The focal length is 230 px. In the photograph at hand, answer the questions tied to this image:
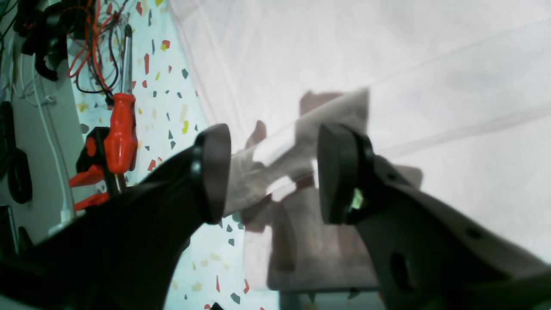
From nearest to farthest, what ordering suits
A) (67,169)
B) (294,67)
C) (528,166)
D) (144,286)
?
(144,286)
(528,166)
(294,67)
(67,169)

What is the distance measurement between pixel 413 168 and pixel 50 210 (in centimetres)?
52.1

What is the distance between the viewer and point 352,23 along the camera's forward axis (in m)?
0.13

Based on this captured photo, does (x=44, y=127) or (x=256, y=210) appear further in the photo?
(x=44, y=127)

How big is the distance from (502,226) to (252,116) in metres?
0.15

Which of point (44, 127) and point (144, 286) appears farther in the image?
point (44, 127)

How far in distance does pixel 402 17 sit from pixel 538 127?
77 mm

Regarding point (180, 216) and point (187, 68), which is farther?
point (187, 68)

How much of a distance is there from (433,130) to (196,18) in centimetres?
20.1

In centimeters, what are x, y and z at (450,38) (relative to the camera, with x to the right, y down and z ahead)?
(8.0, -5.6, 10.8)

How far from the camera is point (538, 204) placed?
0.315 ft

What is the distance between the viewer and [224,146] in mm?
102

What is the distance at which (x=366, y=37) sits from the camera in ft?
0.42

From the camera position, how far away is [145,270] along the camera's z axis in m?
0.06

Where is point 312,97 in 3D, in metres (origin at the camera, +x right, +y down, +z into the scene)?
(0.020, -0.038, 0.149)

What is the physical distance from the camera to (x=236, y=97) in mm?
181

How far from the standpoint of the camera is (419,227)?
61mm

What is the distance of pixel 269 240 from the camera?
6.76 inches

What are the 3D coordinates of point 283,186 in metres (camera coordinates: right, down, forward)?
(0.003, 0.020, 0.164)

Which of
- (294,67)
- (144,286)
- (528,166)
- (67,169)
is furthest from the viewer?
(67,169)

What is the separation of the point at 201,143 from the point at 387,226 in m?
0.07

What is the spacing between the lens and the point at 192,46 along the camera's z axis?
0.20m

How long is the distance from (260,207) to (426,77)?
132 mm
